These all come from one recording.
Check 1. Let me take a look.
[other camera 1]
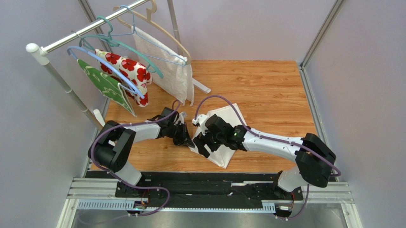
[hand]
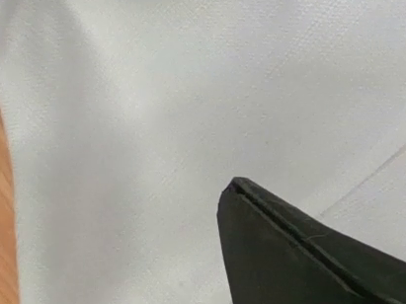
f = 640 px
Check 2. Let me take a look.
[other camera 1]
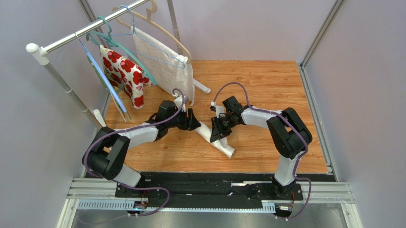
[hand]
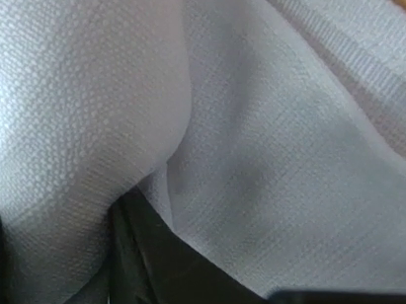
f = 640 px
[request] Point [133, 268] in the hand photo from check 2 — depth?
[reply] 0.093 m.
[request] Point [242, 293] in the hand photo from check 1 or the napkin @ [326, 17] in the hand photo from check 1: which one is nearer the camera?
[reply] Point [242, 293] in the hand photo from check 1.
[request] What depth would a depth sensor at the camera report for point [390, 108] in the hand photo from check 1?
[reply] 0.217 m.
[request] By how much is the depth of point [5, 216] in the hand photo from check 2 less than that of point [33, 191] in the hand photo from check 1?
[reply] 0.108 m.
